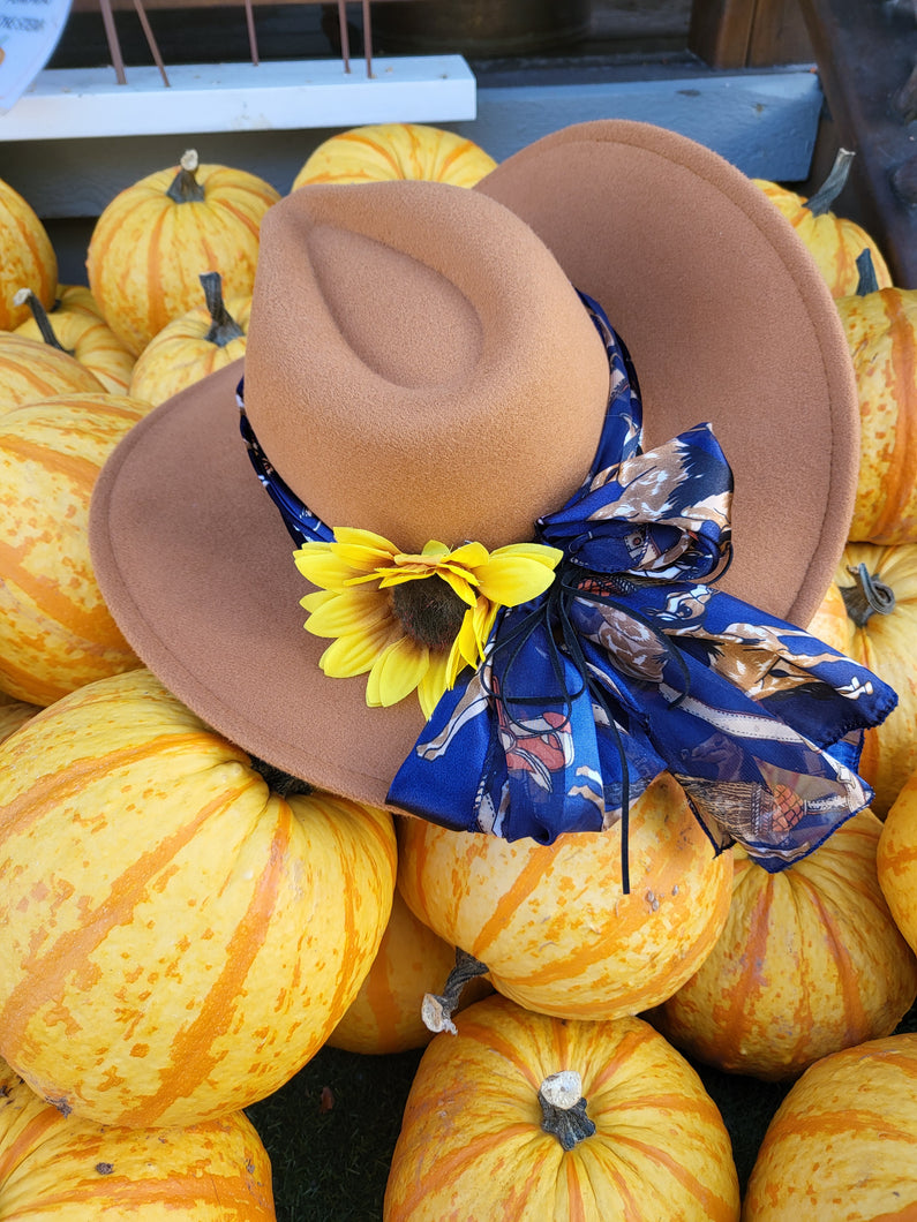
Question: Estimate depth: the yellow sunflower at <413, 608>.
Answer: The depth is 621 millimeters.

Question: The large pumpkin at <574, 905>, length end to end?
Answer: I make the large pumpkin at <574, 905> about 152 millimeters.

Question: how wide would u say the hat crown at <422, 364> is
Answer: roughly 173 millimeters

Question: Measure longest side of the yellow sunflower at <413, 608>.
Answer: It comes to about 109 millimeters.

